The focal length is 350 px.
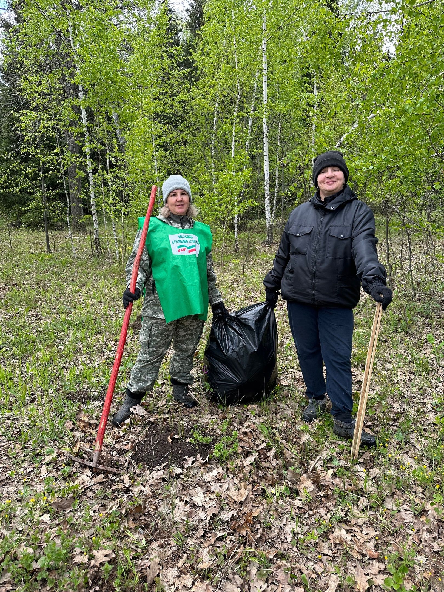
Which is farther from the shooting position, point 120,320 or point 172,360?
point 120,320

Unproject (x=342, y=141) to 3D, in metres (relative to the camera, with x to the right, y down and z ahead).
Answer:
(2.17, -2.77, 6.22)

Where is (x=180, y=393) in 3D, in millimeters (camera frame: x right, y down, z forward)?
(-404, 957, 3391)

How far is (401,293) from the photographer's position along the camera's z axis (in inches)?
237

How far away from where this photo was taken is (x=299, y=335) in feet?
9.64

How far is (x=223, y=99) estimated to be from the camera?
1149 centimetres

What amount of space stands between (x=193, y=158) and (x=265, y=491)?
41.6ft

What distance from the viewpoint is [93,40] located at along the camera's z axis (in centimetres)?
766

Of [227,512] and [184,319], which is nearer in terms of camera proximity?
[227,512]

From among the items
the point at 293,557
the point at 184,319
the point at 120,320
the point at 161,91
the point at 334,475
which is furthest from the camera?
the point at 161,91

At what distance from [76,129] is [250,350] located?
7.76m

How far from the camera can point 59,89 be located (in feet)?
31.1

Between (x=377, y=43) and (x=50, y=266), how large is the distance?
868 centimetres

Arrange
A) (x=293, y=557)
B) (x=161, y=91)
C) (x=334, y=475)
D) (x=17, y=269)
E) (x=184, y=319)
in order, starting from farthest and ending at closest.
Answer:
1. (x=161, y=91)
2. (x=17, y=269)
3. (x=184, y=319)
4. (x=334, y=475)
5. (x=293, y=557)

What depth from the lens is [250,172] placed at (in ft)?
27.9

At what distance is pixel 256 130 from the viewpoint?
13.3 meters

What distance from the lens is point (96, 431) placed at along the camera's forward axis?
3076mm

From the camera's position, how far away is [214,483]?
253 cm

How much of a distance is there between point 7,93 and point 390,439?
17.4m

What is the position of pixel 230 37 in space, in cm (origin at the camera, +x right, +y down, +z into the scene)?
(26, -807, 1079)

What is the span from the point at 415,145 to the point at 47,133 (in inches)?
386

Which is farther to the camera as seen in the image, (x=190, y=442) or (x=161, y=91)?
(x=161, y=91)

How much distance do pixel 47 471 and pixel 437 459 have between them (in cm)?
292
